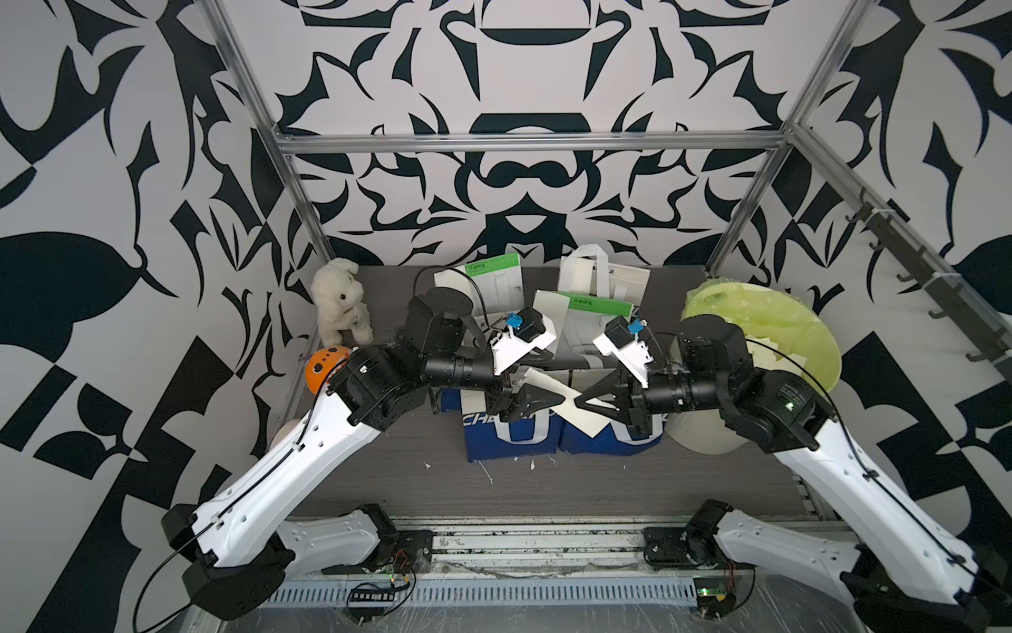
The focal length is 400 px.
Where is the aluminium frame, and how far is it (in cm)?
(777, 139), 95.9 cm
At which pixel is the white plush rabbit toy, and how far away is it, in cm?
(339, 293), 92.9 cm
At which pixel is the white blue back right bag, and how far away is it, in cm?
(585, 269), 89.4 cm
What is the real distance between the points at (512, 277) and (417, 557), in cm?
59.2
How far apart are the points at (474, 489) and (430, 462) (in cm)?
11.3
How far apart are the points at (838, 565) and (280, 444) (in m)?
0.664
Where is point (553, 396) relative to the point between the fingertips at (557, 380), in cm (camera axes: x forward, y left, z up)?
-4.6, 1.1, -1.4
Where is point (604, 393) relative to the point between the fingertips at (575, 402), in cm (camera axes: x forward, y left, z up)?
-3.5, -3.4, 2.0
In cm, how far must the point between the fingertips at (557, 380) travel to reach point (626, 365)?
10.1
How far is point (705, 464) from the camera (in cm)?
86.2
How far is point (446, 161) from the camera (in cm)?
101.7
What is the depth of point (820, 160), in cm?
83.4
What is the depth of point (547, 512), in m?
0.800
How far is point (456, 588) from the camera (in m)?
0.716
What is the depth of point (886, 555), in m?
0.406
